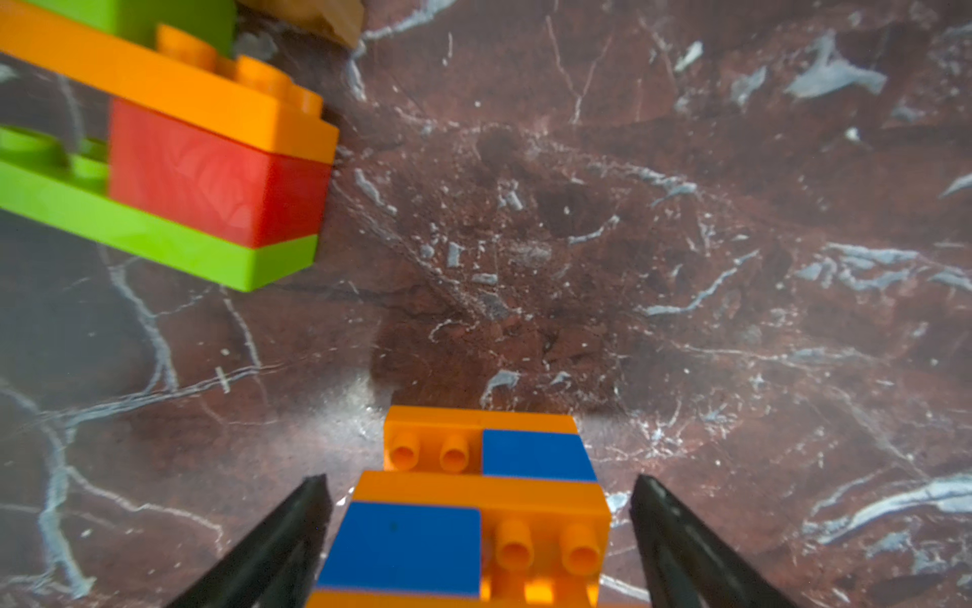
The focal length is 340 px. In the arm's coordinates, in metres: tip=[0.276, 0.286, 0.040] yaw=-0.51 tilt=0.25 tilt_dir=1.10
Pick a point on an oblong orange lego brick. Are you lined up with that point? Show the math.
Oblong orange lego brick: at (177, 87)
Where the gripper would land: (480, 493)
Gap right in the image: about -0.059 m
Gap up in the image: about 0.093 m
Image right, in the arm's axes = (cos(yaw), sin(yaw)) = (cos(-0.51), sin(-0.51)) = (0.873, -0.488)
Image up, in the arm's axes = (-sin(yaw), cos(yaw)) = (0.488, 0.873)
Move = gap right * image right + gap up * image up = -0.059 * (0.873, -0.488) + 0.093 * (0.488, 0.873) = (-0.006, 0.110) m
New position = tip + move = (0.276, 0.286) + (-0.006, 0.110) = (0.270, 0.396) m
Distance to move = sqrt((-0.006)^2 + 0.110^2) = 0.110 m
Lined up (within 0.02 m)? 0.110 >= 0.02, so no
